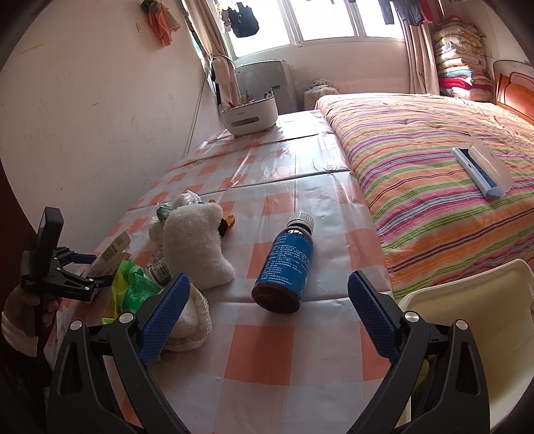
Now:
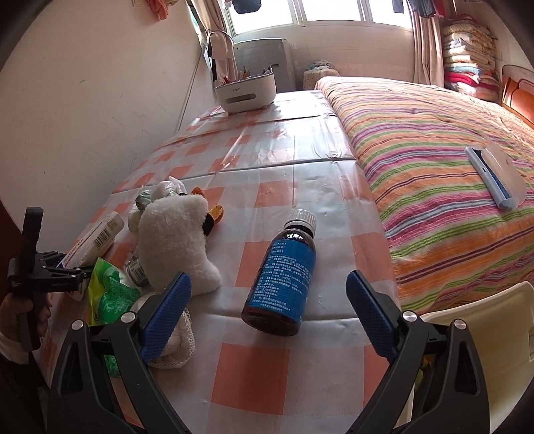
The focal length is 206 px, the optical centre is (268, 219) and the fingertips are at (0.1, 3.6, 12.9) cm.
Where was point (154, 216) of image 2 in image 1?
[178, 219]
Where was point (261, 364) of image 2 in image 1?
[269, 340]
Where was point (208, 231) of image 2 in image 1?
[223, 234]
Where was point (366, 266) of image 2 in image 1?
[358, 256]
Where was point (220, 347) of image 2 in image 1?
[233, 328]
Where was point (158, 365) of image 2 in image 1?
[177, 347]
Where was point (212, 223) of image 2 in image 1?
[226, 227]
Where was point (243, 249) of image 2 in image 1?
[253, 249]
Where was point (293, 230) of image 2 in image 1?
[294, 227]
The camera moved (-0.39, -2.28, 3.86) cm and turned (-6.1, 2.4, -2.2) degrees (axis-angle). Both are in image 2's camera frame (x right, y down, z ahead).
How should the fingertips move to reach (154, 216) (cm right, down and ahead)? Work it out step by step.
In image 1: (178, 219)
Lens distortion: noticeable, but triangulation still works here
Corrected for the turn = (178, 219) rotated by (6.1, -2.4, 2.2) degrees = (167, 193)
Disparity in y = 193 - 216 = -23 px
Pixels from centre = 193 - 219 = -26 px
Depth = (focal length * move down - pixels from centre * move ahead) / disparity = (206 * (-2.28) - (-26) * 3.86) / (-23) = (-469.68 - (-100.36)) / (-23) = -369.32 / (-23) = 16.1 cm
Right of the camera: about -10.0 cm
Down from the camera: about -0.2 cm
From the fingertips = (right, down, depth) - fingertips = (-10.0, -0.2, 16.1) - (0.1, 3.6, 12.9) = (-10.1, -3.8, 3.2) cm
Between the fingers? no
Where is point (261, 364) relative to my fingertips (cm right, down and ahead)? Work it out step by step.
In image 1: (269, 340)
Lens distortion: too large to triangulate
Estimated depth: about 12.9 cm
Right of the camera: about -0.5 cm
Down from the camera: about 11.1 cm
From the fingertips = (right, down, depth) - fingertips = (-0.5, 11.1, 12.9) - (0.1, 3.6, 12.9) = (-0.6, 7.5, 0.0) cm
Between the fingers? no
